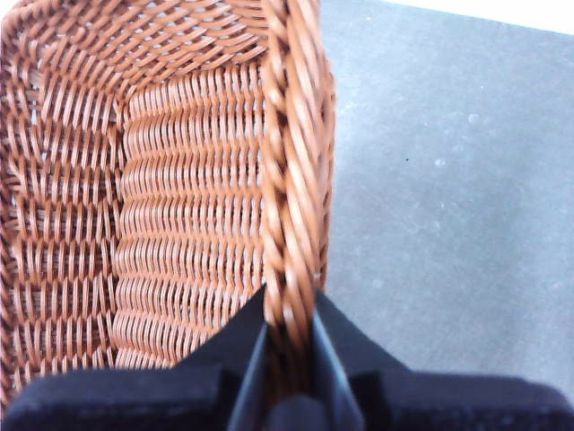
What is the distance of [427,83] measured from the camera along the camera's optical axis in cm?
57.7

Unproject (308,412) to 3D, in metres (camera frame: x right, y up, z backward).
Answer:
(0.003, -0.039, -0.081)

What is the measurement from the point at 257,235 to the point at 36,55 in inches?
6.48

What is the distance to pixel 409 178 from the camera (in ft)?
1.683

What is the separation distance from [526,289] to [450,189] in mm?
140

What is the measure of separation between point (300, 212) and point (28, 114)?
0.210m

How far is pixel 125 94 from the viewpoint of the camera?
26.2cm

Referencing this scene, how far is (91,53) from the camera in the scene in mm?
236

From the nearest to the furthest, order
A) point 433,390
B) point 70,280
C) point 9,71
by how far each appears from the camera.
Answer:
point 433,390 < point 9,71 < point 70,280

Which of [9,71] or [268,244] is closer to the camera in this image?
[268,244]

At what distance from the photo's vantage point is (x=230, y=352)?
0.086 meters

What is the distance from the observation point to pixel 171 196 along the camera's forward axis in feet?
0.784

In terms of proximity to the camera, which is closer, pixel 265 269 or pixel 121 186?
pixel 265 269

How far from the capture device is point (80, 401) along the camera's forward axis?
0.053m

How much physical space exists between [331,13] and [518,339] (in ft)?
1.814

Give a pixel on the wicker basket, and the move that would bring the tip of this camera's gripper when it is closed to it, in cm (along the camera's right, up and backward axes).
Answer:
(180, 225), offset (-6.5, 1.9, -9.9)

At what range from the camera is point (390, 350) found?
42.7 cm

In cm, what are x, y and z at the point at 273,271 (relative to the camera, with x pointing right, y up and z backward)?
(-0.5, -1.5, -10.7)
